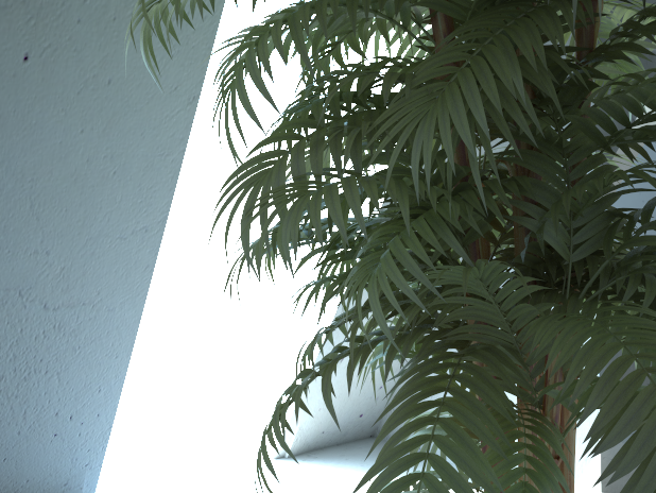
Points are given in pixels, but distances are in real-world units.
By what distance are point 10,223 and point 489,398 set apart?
1.32 m

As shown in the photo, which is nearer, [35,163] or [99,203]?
[35,163]

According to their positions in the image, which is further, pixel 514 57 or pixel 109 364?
pixel 109 364

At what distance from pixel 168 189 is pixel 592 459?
1413mm

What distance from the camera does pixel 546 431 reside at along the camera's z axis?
3.69 feet

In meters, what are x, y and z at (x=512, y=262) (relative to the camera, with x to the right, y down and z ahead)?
(0.23, 0.02, 1.22)

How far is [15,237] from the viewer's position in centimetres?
206

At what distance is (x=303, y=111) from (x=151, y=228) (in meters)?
1.24

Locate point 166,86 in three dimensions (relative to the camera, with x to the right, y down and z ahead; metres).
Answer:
(-0.35, -0.34, 2.01)

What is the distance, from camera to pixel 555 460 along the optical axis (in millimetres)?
1173

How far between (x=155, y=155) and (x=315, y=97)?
93cm

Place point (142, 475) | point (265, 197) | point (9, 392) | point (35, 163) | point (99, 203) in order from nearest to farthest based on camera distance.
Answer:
point (265, 197) < point (35, 163) < point (99, 203) < point (9, 392) < point (142, 475)

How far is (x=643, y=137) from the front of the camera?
3.77 ft

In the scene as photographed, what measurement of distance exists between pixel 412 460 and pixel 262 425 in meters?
2.32

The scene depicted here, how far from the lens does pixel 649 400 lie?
2.73 feet

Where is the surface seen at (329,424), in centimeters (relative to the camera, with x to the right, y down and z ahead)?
(0, 62, 329)

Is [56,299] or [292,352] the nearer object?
[56,299]

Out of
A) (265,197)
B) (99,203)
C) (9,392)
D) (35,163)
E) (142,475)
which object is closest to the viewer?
(265,197)

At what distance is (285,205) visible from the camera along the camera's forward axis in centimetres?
95

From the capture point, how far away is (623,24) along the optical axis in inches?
46.0

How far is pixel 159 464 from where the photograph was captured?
315 centimetres

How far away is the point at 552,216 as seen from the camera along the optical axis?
1.06m

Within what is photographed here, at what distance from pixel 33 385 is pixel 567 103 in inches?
67.5
